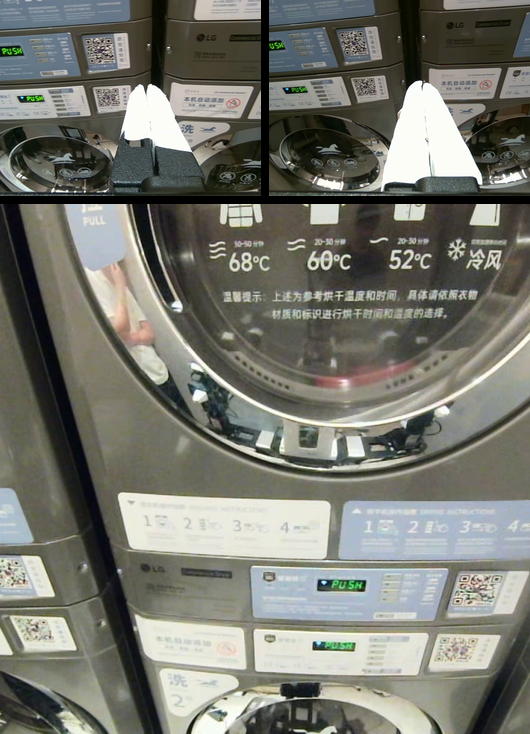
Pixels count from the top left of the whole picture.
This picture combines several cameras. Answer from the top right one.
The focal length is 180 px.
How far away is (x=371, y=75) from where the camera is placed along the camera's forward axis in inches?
20.56

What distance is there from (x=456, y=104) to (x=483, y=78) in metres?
0.117

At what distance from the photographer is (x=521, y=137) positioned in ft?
2.243

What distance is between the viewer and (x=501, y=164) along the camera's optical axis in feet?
2.556

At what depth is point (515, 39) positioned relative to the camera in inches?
16.84

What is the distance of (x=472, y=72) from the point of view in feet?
1.625

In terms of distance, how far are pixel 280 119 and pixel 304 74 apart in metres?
0.246

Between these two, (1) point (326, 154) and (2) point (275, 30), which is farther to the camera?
(1) point (326, 154)

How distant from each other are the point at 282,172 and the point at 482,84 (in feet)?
3.282

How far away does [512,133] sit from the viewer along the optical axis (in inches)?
26.29

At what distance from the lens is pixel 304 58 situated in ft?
1.581

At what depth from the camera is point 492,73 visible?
1.613ft

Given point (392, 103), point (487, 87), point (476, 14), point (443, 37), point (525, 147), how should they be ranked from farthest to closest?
point (525, 147), point (392, 103), point (487, 87), point (443, 37), point (476, 14)

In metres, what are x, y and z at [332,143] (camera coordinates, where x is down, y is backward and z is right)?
(0.182, -0.728, -0.271)

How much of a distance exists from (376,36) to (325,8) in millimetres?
127

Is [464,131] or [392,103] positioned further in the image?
[464,131]

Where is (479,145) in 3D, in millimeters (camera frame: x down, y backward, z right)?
(192, -715, 325)
